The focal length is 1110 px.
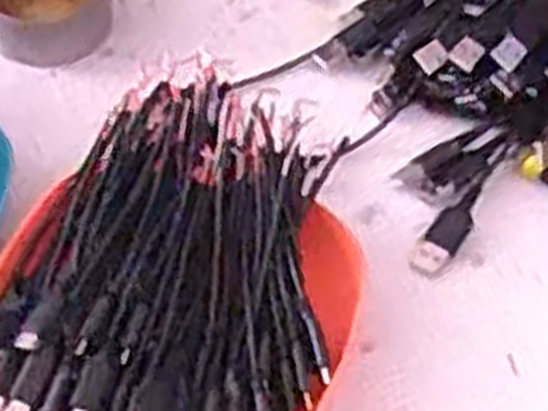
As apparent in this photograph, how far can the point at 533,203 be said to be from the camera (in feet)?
1.626

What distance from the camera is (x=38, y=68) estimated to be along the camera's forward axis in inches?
21.59

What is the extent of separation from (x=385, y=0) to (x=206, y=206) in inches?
7.23

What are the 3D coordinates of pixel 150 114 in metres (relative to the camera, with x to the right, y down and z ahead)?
(-0.051, -0.038, 0.463)

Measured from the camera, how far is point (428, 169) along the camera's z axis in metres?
0.506

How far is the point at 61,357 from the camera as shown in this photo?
39.0 cm

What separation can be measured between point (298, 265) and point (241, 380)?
55 millimetres

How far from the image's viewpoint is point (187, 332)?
16.27 inches

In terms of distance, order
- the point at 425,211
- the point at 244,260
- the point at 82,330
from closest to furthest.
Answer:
1. the point at 82,330
2. the point at 244,260
3. the point at 425,211

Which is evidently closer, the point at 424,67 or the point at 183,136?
the point at 183,136

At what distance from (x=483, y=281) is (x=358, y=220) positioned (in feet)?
0.194

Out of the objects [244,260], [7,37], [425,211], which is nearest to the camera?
[244,260]

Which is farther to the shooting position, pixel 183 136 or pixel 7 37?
pixel 7 37

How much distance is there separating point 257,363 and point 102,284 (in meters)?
0.065

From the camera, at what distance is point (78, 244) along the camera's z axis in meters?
0.422

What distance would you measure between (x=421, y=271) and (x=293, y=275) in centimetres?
6.9

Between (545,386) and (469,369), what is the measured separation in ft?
0.101

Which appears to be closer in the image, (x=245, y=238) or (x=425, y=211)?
(x=245, y=238)

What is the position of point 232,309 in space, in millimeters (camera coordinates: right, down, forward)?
(-16, 40, 424)

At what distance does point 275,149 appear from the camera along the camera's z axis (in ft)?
1.530

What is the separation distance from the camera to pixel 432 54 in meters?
0.525

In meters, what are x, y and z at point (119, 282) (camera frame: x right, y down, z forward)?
(-0.057, 0.029, 0.410)

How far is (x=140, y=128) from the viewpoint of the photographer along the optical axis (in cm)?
46.0
